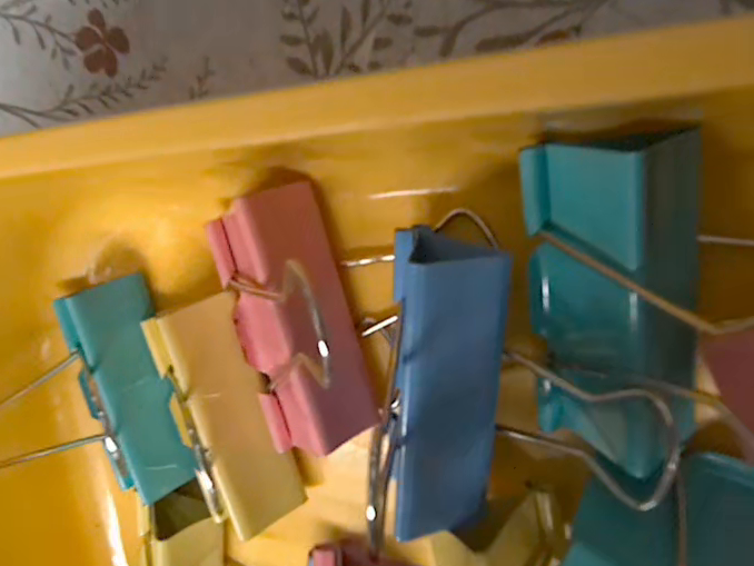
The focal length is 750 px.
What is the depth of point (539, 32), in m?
0.133
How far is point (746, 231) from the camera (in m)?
0.126
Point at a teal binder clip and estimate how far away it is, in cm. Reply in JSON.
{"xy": [609, 195], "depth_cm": 11.7}
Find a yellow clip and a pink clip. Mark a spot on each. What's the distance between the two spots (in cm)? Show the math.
Yellow clip: at (217, 385), depth ≈ 16.4 cm
Pink clip: at (269, 236), depth ≈ 14.6 cm
Difference in the image plane ≈ 3.0 cm
Depth difference = 16.4 − 14.6 = 1.8 cm
Straight-line distance = √(difference in the image plane² + depth difference²) = √(3.0² + 1.8²) = 3.5 cm
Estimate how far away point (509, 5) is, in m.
0.134
